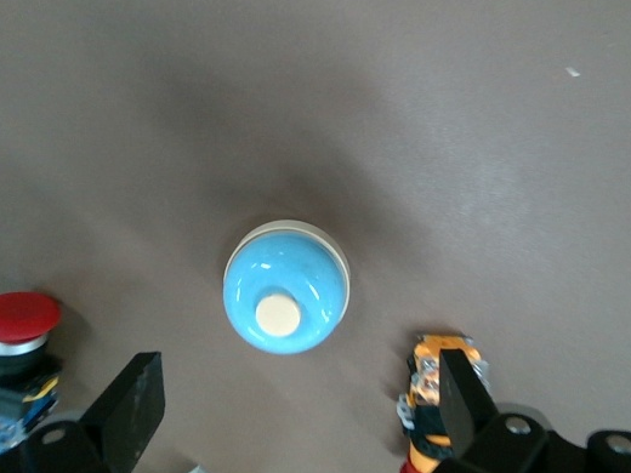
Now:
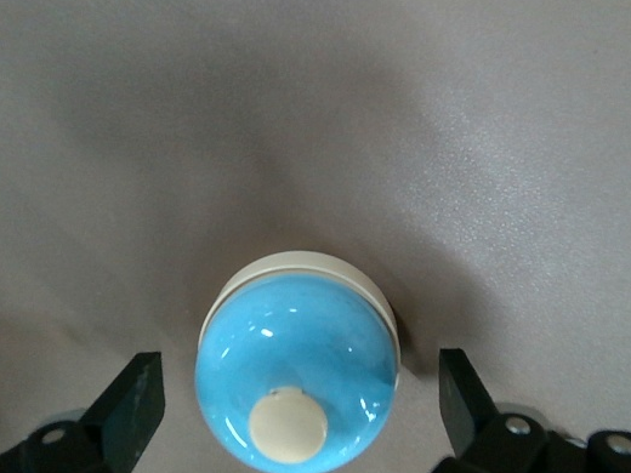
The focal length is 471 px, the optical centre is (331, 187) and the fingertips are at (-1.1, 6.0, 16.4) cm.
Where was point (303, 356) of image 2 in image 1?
[287, 277]
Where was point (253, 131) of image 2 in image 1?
[264, 134]
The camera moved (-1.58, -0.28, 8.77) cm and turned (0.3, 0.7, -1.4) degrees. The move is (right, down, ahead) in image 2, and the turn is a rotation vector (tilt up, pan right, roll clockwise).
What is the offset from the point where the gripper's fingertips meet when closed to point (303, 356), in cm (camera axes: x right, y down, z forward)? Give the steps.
Match in image 1: (287, 277)
Lens distortion: small
Without the rotation = (287, 277) rotated by (-0.3, -0.7, 1.4) degrees = (279, 278)
Parallax in y = 278 − 356 = -78 px
Pixels from centre = 278 − 187 = 91 px
Depth = (focal length × move down − pixels from centre × move ahead) ÷ parallax = (471 × (-0.28) − 91 × 8.77) ÷ (-78) = (-131.88 − 798.07) ÷ (-78) = -929.95 ÷ (-78) = 11.9 cm
Right of the camera = (x − centre x) × depth ÷ focal length = (303 − 331) × 11.9 ÷ 471 = -0.7 cm
Down from the camera = (y − centre y) × depth ÷ focal length = (356 − 187) × 11.9 ÷ 471 = 4.3 cm
Offset = (right, down, depth) − fingertips = (-0.7, 4.3, 11.9) − (-1.1, 6.0, 16.4) = (0.4, -1.7, -4.5) cm
Is that point where the fingertips would close? no
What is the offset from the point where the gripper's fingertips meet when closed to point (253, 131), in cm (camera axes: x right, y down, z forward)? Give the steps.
Match in image 1: (264, 134)
Lens distortion: small
Without the rotation = (264, 134) rotated by (-0.3, -0.7, 1.4) degrees = (259, 135)
Parallax in x = 259 − 253 = 6 px, too small to triangulate
Depth by eye ≈ 14.5 cm
Right of the camera = (x − centre x) × depth ÷ focal length = (253 − 331) × 14.5 ÷ 471 = -2.4 cm
Down from the camera = (y − centre y) × depth ÷ focal length = (131 − 187) × 14.5 ÷ 471 = -1.7 cm
Offset = (right, down, depth) − fingertips = (-2.4, -1.7, 14.5) − (-1.1, 6.0, 16.4) = (-1.3, -7.7, -1.9) cm
Is that point where the fingertips would close? no
